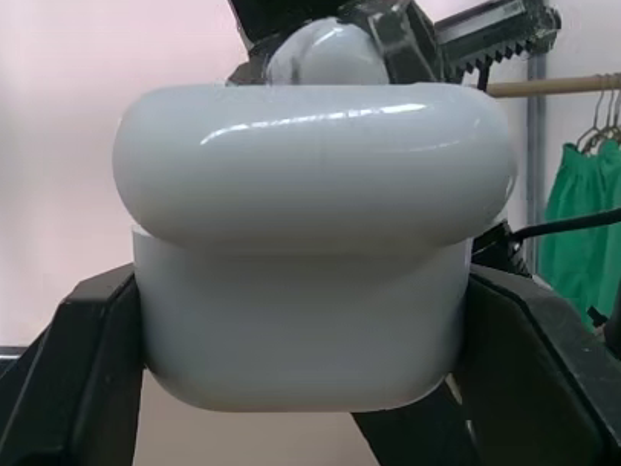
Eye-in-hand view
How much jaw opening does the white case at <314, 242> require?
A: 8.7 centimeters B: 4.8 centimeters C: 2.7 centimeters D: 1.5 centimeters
B: 4.8 centimeters
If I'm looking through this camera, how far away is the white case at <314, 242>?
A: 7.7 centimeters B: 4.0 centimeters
A: 7.7 centimeters
